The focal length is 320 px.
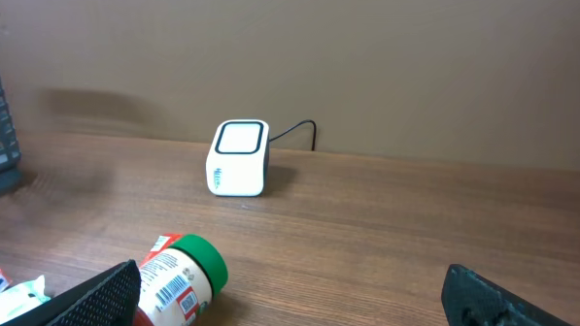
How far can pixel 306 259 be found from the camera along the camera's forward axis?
36.6 cm

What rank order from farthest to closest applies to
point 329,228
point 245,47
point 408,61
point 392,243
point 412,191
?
point 245,47
point 408,61
point 412,191
point 329,228
point 392,243

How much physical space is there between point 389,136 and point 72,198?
1.843 feet

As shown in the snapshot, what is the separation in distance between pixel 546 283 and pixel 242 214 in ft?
1.188

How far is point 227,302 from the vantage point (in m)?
0.314

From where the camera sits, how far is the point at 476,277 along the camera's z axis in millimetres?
80

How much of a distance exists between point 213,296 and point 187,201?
0.228 m

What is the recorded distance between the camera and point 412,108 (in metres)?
0.569

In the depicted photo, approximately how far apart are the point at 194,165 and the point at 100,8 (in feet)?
1.250

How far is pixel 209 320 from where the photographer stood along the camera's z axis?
0.296 metres

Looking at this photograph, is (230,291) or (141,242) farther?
(141,242)

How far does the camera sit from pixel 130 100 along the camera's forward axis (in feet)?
2.357

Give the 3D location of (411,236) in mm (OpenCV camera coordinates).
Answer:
(154, 93, 398)

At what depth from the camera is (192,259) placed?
0.919 feet

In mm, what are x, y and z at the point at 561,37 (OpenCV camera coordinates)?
(410, -190, 470)

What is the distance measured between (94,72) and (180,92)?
0.706 feet

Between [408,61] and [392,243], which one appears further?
[408,61]

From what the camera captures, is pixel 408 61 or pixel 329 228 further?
pixel 408 61

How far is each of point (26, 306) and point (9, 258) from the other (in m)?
0.145

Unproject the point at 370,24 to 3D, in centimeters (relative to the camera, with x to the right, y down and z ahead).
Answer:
(13.5, -23.2, 52.6)

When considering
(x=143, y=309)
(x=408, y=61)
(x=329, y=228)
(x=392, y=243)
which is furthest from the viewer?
(x=408, y=61)

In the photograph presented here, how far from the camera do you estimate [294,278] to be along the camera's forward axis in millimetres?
339

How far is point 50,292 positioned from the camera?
1.085ft
